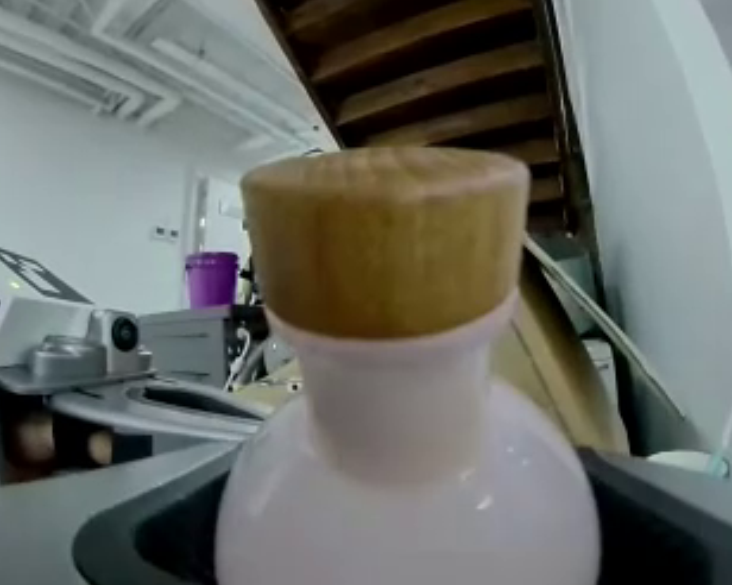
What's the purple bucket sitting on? The purple bucket is on top of a grey cabinet.
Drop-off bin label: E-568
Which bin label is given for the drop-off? Bin E-568
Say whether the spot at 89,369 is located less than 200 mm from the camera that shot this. yes
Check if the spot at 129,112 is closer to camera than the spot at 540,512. no
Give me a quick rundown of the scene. A pale, round-bodied container with a capped neck fills the foreground, standing in a dark recess of a grey surface. Behind it is a white-walled room with a purple bucket, grey equipment on the left and pipes along the ceiling. The underside of a staircase slants across the top right.
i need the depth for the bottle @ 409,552 61 mm
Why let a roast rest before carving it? Resting lets the juices settle back into the meat so less runs out when you cut it.
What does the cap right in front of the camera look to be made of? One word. Wood
